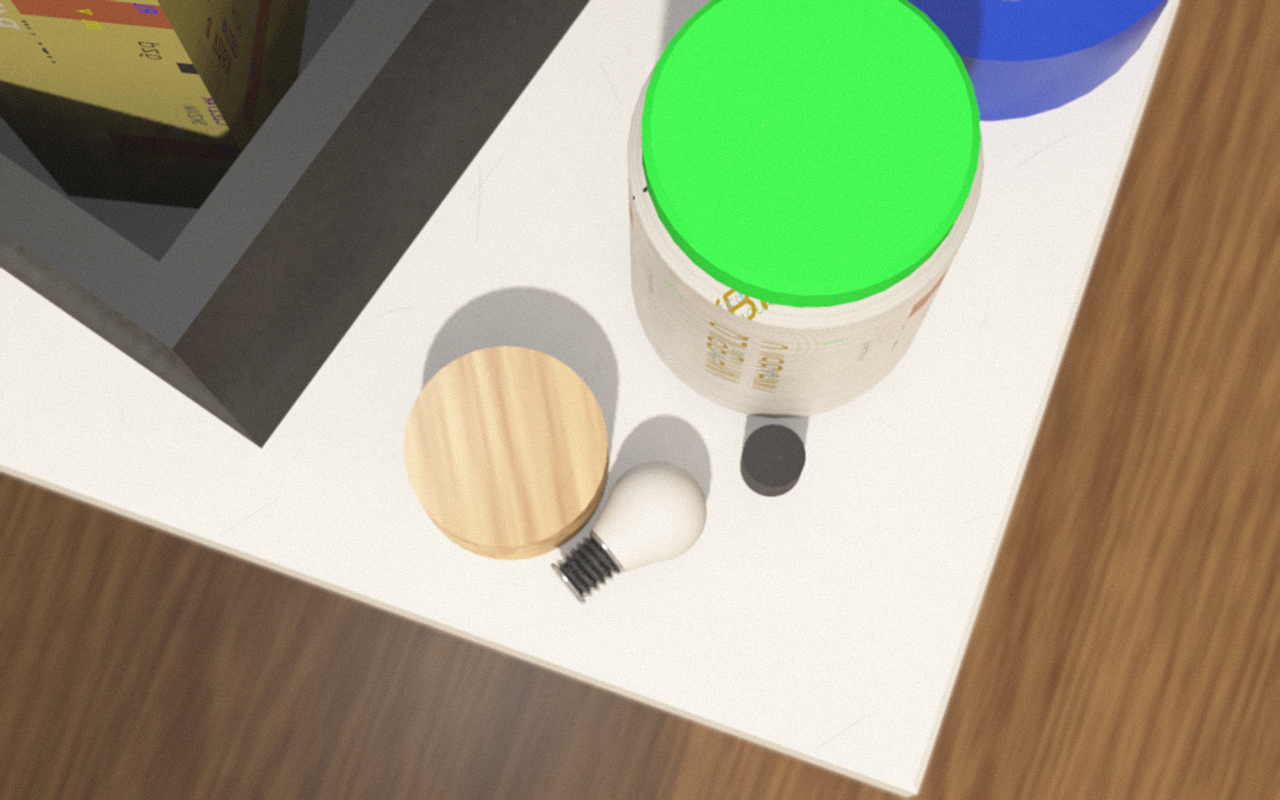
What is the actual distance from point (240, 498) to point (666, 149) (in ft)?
0.584

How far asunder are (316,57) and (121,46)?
0.042m

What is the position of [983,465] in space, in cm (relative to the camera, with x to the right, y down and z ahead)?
(9.0, 1.7, 62.2)

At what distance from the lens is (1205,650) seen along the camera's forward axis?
150.0cm

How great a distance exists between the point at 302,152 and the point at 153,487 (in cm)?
14.2

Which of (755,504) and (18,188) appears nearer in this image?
(18,188)

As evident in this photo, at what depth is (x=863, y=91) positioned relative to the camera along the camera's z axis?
50.8 cm

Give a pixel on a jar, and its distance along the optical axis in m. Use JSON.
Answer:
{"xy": [798, 196], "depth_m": 0.503}

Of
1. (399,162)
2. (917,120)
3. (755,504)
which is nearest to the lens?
(917,120)

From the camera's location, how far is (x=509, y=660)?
1.500 meters

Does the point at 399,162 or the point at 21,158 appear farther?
the point at 21,158

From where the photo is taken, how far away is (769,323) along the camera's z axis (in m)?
0.518

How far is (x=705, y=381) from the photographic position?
60.0cm

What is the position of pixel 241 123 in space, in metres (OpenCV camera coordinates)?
(-0.096, -0.067, 0.571)

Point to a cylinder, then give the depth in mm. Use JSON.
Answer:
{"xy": [507, 452], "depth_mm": 597}

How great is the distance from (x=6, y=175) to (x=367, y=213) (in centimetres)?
9.6

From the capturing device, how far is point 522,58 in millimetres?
620

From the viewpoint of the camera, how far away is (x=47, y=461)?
623mm

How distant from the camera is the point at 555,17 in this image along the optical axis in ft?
2.051
